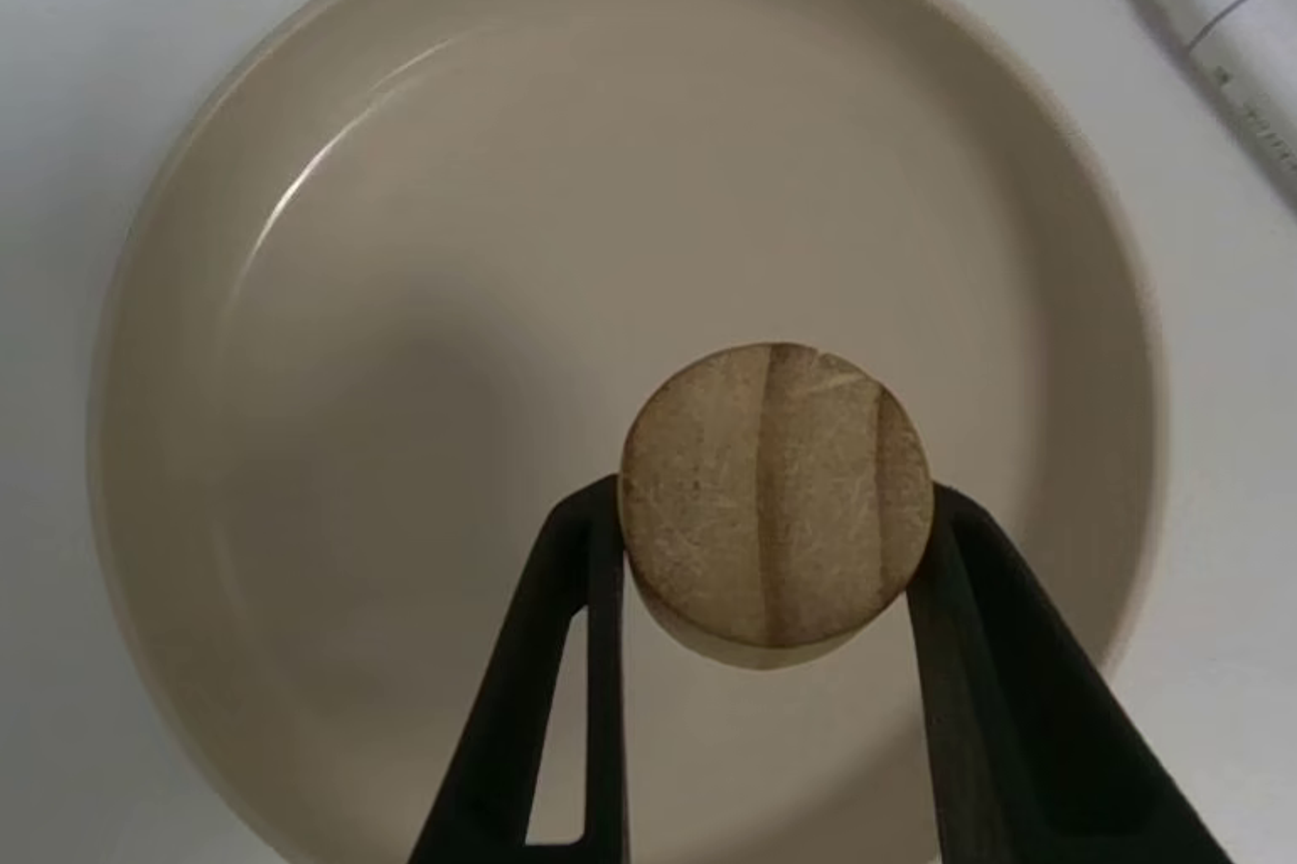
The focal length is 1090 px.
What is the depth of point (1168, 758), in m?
0.23
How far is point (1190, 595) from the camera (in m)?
0.24
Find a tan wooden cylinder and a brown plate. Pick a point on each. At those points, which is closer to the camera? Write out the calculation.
Tan wooden cylinder: at (777, 496), depth ≈ 10.7 cm
Brown plate: at (322, 270), depth ≈ 24.5 cm
Comparison: 10.7 < 24.5
Closer to the camera: tan wooden cylinder
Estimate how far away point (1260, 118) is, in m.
0.23
